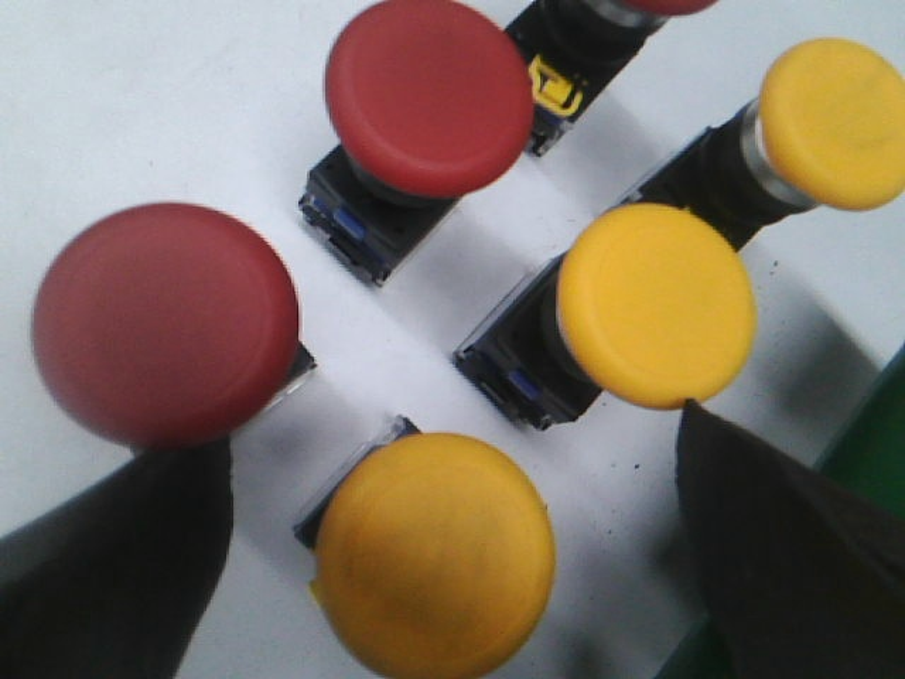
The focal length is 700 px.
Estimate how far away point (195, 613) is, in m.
0.103
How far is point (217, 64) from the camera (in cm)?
19.3
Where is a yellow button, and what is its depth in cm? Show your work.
Location: (431, 552)
Endpoints: (343, 644), (519, 468)
Span in pixels = √((519 − 343)² + (644 − 468)²) = 249 px
Physical span ≈ 3.8 cm
Distance from the camera = focal length × physical span ÷ span in pixels = 700 × 3.8 ÷ 249 = 10.7 cm
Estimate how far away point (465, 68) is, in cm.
12.6
